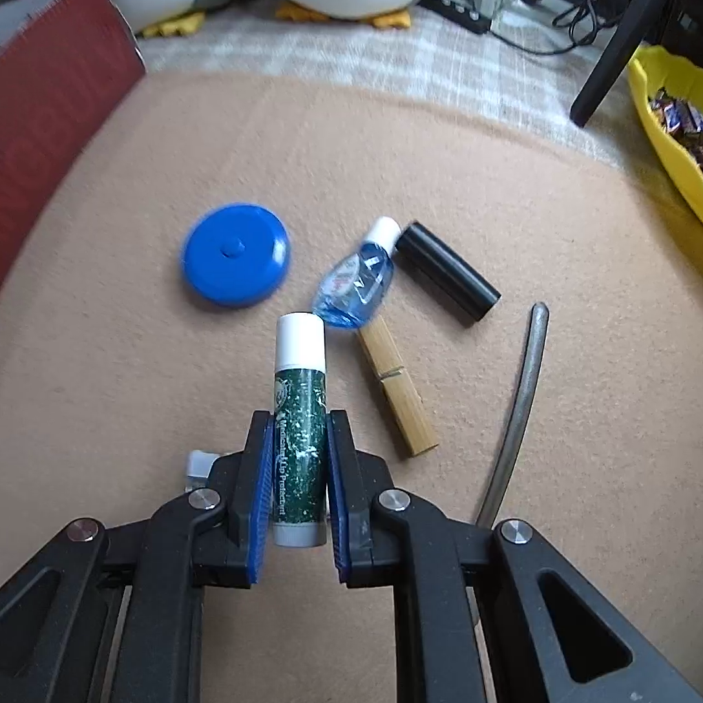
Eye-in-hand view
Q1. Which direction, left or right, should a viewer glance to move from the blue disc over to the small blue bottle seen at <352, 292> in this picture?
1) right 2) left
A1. 1

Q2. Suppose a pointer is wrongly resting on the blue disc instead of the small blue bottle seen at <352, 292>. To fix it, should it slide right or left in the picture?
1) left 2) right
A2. 2

